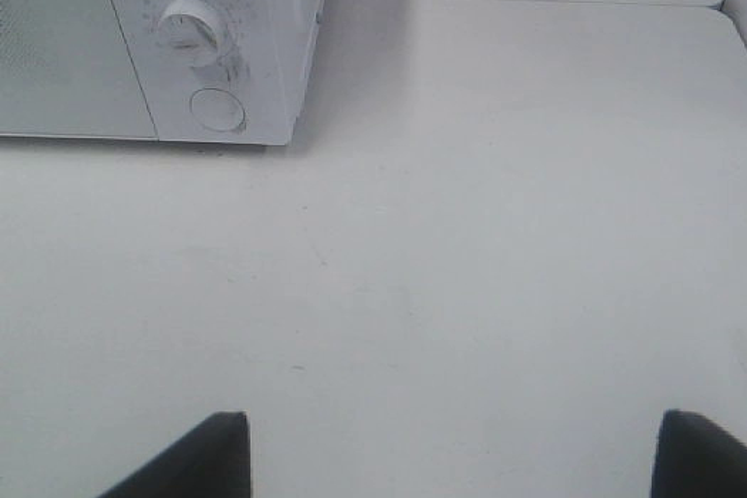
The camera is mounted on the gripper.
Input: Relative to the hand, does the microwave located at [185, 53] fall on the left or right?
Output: Left.
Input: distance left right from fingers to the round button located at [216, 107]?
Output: Left: 15 cm.
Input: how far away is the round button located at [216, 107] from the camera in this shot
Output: 49 cm.
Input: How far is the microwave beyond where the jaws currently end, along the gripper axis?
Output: 36 cm.
